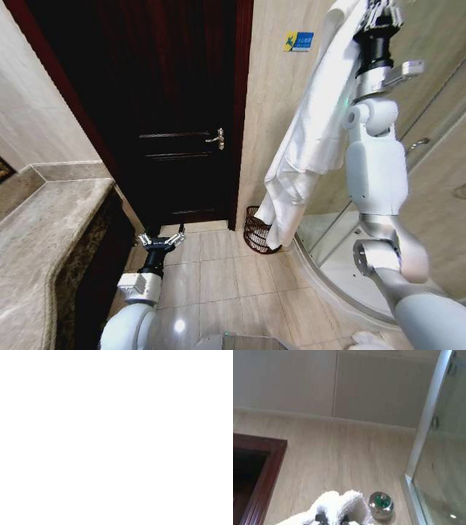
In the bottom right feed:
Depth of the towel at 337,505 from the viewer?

Around 21.6 cm

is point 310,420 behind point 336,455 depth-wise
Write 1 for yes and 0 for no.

1

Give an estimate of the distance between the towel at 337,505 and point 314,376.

Around 87.5 cm

